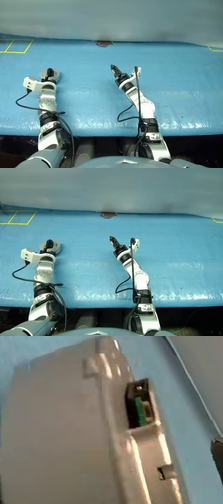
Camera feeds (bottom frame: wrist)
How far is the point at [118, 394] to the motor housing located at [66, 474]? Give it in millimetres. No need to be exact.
About 26 millimetres

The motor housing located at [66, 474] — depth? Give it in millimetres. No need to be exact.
About 71 millimetres

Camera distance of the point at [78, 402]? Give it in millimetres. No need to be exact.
About 78 millimetres

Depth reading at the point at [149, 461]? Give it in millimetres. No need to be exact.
About 82 millimetres

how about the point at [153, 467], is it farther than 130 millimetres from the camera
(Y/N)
N

